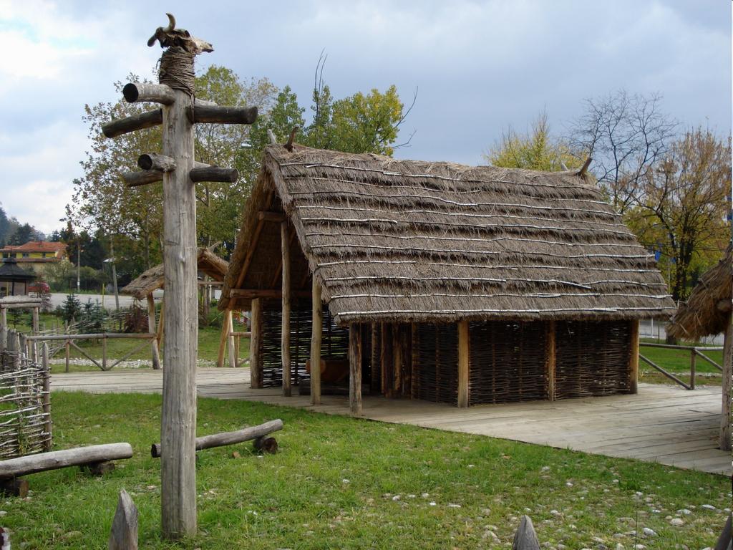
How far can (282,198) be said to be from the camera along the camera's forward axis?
463 inches

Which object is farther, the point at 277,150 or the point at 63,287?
the point at 63,287

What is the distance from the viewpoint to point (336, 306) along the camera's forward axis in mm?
10461

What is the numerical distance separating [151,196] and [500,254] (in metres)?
18.9

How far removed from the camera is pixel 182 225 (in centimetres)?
544

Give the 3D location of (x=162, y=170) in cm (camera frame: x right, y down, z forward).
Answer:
(-152, -78, 536)

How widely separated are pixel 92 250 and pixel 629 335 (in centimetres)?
4780

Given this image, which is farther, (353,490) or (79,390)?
(79,390)

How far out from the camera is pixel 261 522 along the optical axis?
5566 millimetres

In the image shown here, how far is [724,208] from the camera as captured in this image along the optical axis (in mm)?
23984

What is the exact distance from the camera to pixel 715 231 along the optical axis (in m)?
23.8

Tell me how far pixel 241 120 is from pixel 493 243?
7.97 m

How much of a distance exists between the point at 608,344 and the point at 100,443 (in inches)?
366

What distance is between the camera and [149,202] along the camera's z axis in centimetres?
2808

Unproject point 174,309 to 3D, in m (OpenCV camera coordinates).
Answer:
(-1.44, 0.26, 5.40)

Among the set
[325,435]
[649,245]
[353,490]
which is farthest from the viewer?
[649,245]

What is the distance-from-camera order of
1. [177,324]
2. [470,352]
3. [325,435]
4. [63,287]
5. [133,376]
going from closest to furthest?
1. [177,324]
2. [325,435]
3. [470,352]
4. [133,376]
5. [63,287]

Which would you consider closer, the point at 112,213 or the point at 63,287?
the point at 112,213

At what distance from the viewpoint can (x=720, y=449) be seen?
8625mm

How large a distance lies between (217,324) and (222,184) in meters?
6.21

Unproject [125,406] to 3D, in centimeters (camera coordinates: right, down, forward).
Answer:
(-385, 210, 1153)

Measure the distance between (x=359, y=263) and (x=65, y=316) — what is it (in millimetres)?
22052

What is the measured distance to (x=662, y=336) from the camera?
3234 centimetres
